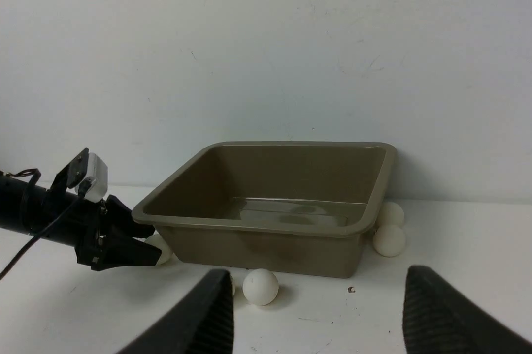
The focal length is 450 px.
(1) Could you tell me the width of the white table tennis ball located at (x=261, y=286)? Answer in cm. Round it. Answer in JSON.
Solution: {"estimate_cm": 4}
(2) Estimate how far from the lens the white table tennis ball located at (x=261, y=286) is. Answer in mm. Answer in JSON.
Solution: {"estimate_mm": 499}
